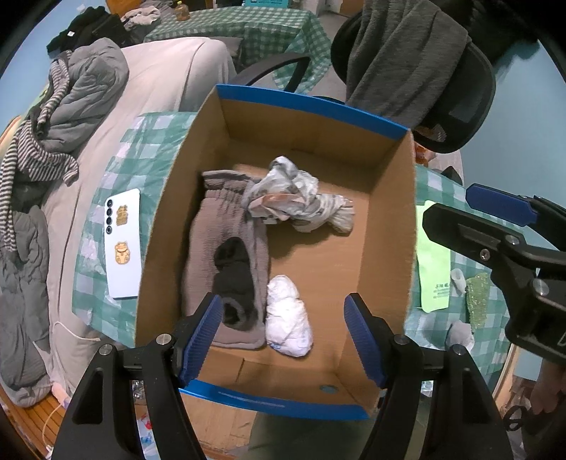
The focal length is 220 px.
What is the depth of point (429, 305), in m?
0.27
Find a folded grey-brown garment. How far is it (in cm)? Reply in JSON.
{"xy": [216, 226], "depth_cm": 22.0}
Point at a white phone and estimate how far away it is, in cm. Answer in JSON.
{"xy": [122, 244], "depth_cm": 25.6}
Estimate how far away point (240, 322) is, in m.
0.21
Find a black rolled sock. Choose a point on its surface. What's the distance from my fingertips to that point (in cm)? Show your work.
Where the fingertips would meet: pixel (281, 295), depth ≈ 13.1 cm
Black rolled sock: pixel (235, 276), depth ≈ 21.1 cm
Forward = object depth - fingertip depth = 21.1 - 13.1 = 8.0 cm
Right of the fingertips ≈ -4.5 cm
Down from the fingertips ≈ 0.3 cm
Total distance = √(forward² + right² + down²) = √(8.0² + (-4.5)² + 0.3²) = 9.2 cm
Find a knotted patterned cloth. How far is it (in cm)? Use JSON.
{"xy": [297, 200], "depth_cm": 21.5}
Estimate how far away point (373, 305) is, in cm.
21.7
